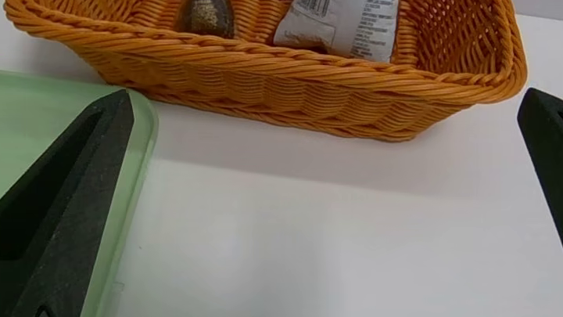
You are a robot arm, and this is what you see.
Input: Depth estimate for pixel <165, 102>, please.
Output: 14.1 inches
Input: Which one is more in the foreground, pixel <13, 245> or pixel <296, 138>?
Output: Pixel <13, 245>
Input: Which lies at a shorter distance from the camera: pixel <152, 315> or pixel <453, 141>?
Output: Pixel <152, 315>
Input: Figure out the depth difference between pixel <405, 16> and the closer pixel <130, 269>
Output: 5.4 inches
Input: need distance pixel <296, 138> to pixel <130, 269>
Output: 5.4 inches
